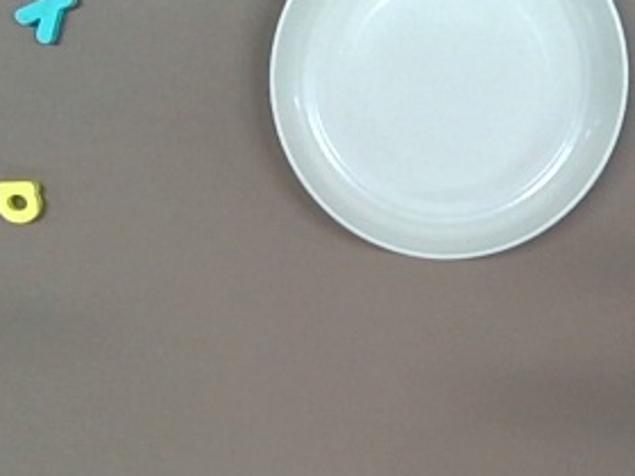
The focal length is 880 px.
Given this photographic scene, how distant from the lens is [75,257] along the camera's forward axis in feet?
1.837

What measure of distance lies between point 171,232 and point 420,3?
0.663 feet

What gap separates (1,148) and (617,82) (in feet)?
1.186

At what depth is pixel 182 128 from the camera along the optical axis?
20.95 inches

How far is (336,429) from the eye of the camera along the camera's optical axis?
0.570 meters

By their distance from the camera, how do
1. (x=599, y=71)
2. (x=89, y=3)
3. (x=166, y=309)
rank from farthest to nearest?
(x=166, y=309)
(x=89, y=3)
(x=599, y=71)

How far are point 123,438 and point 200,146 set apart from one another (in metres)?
0.202

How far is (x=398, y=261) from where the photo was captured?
53.7cm

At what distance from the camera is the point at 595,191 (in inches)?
20.19

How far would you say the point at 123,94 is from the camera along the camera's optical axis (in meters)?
0.531

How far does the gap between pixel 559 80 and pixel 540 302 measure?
136 millimetres

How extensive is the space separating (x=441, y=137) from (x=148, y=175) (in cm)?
17.6

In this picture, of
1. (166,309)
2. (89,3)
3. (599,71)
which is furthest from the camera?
(166,309)

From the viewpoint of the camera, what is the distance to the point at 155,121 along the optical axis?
53.3cm

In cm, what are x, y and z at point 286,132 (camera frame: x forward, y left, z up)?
(50.4, 1.6, 5.9)

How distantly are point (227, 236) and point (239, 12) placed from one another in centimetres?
13.2

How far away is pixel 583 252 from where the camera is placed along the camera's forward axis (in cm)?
52.3

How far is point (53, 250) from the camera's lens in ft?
1.838

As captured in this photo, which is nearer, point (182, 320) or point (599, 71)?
point (599, 71)

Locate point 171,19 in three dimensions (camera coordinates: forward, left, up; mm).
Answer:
(517, 82, 124)

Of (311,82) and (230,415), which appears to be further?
(230,415)

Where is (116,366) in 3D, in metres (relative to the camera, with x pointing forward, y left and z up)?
(0.575, 0.127, -0.082)

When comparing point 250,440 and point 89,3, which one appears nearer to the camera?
point 89,3
